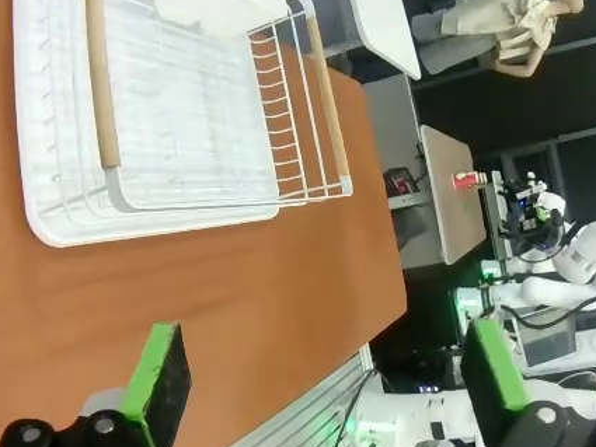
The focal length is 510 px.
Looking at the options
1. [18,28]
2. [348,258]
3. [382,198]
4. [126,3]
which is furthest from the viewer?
[382,198]

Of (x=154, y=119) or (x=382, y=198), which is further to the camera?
(x=382, y=198)

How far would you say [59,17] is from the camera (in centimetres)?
45.7

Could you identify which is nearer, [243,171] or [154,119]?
[154,119]

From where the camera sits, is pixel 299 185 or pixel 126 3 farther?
pixel 299 185

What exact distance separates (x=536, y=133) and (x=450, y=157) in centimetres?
264.0

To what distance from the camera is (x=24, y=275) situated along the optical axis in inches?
15.41

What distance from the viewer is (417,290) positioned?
2165 mm

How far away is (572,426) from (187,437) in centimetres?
50.2

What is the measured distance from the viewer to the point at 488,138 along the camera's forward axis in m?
4.721

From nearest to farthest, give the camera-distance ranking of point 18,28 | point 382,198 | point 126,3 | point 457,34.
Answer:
point 18,28 → point 126,3 → point 382,198 → point 457,34

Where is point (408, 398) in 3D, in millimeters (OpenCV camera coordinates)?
(243, 393, 1070)

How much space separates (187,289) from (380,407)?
675 millimetres

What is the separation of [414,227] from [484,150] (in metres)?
2.443

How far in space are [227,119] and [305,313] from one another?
32.2cm

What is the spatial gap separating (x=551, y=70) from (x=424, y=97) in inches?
53.57

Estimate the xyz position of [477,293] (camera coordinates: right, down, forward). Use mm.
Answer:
(781, 313, 2116)

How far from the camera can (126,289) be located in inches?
19.47

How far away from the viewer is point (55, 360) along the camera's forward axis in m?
0.401

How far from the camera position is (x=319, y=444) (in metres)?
0.931

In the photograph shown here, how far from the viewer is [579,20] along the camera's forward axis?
13.112 ft

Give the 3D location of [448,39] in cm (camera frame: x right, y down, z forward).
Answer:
(94.5, -115.5, 296.8)

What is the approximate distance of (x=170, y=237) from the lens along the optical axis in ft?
1.855
